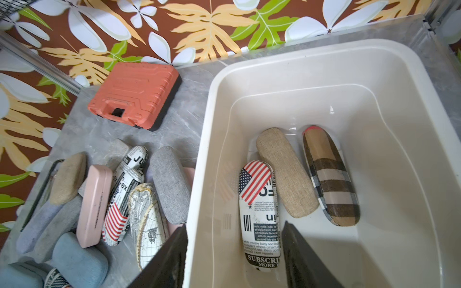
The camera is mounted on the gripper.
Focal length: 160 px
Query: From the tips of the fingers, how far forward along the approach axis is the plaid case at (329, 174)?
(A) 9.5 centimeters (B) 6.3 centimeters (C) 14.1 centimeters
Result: C
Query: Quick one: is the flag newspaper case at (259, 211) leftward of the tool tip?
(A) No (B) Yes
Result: A
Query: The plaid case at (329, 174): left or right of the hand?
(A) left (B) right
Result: B
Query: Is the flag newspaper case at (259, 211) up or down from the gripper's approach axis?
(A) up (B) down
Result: B
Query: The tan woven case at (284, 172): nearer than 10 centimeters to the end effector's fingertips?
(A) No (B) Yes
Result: A
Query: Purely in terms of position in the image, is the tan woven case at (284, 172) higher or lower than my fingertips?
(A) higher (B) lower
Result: A
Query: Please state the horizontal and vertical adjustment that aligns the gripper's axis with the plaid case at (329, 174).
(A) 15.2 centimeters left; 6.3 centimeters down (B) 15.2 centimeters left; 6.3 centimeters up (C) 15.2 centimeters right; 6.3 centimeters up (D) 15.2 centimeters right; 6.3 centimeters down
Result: D
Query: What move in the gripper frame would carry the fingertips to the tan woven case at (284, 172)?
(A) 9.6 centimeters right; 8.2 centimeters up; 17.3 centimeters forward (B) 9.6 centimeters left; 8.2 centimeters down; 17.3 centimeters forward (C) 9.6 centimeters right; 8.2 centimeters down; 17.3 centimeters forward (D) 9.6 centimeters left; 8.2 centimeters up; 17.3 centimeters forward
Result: C
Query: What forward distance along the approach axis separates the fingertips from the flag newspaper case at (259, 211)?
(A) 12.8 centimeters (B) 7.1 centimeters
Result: A
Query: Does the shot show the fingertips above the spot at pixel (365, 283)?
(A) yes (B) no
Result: A
